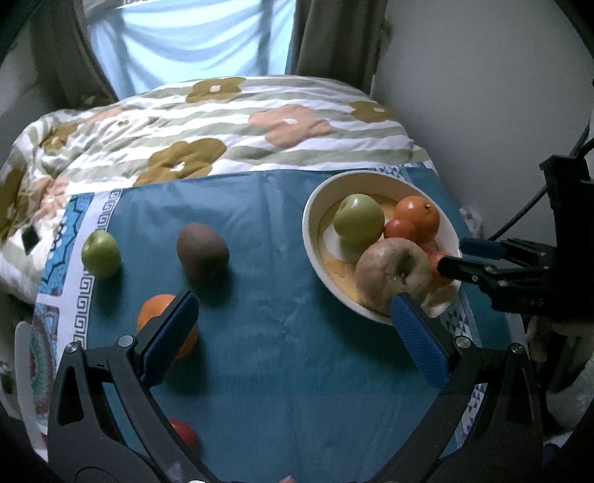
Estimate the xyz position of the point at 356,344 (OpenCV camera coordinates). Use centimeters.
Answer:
(5.8, 11.1, 18.9)

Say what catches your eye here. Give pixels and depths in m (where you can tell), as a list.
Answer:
- kiwi (202,253): 0.196 m
- white wall (483,93)
- flowered quilt (223,123): 0.697 m
- green apple (101,254): 0.171 m
- blue cloth (278,334): 0.191 m
- small red tomato (184,433)

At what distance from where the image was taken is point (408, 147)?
686 millimetres

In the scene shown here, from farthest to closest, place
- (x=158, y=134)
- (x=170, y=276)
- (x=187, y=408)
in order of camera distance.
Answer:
(x=158, y=134), (x=170, y=276), (x=187, y=408)

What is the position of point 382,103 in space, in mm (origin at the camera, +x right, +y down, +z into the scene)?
(507, -721, 1122)

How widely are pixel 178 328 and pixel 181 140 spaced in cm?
71.7

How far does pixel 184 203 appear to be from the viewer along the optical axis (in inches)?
10.59

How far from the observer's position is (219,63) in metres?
1.084

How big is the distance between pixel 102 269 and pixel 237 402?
18.8 centimetres

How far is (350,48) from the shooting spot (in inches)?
40.01

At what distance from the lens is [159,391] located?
5.54 inches

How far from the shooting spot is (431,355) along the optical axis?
0.209ft

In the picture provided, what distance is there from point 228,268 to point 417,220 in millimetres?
210

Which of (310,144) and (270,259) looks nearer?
(270,259)

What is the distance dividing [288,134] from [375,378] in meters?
0.693

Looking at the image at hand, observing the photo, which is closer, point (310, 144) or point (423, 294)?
point (423, 294)

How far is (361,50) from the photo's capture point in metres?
1.017

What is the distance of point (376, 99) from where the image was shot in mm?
1170
